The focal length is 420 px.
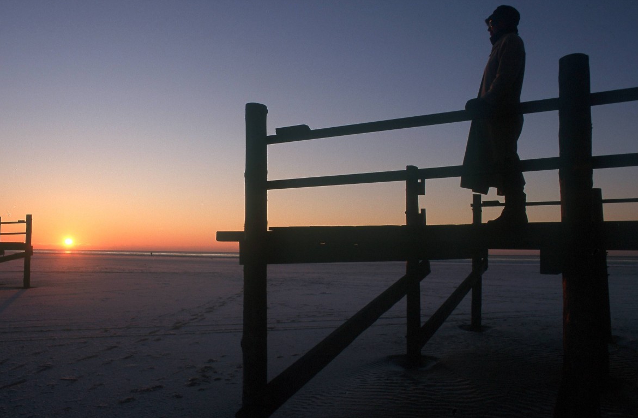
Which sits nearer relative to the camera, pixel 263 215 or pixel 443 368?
pixel 263 215

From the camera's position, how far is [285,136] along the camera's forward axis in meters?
3.27

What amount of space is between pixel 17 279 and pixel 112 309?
26.6 ft

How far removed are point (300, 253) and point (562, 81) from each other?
7.00ft

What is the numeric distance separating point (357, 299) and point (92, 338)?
19.5ft

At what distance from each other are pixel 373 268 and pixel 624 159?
18860 mm

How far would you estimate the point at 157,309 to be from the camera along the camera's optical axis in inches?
350

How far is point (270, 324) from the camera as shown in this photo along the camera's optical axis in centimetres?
748

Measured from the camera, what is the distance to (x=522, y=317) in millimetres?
8006

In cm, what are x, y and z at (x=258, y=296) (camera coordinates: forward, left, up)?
(338, 48, -69)

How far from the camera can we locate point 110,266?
78.0 feet

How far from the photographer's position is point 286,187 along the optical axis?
3.28 m

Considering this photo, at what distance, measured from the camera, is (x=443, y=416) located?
3.71 metres

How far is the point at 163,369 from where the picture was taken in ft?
16.3

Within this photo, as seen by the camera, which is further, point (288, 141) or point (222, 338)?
point (222, 338)

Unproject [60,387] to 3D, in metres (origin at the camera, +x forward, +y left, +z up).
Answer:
(4.36, 2.63, -1.81)

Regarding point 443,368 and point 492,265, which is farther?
point 492,265

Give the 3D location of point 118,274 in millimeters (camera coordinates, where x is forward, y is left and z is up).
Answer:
(17425, 8176, -2662)

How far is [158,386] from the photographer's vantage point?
4451 millimetres

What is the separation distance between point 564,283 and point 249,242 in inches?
85.5

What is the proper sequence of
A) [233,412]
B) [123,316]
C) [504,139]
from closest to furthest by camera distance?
[504,139]
[233,412]
[123,316]

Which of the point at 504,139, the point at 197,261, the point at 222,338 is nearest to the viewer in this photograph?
the point at 504,139

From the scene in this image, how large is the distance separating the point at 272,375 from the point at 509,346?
3.29 metres
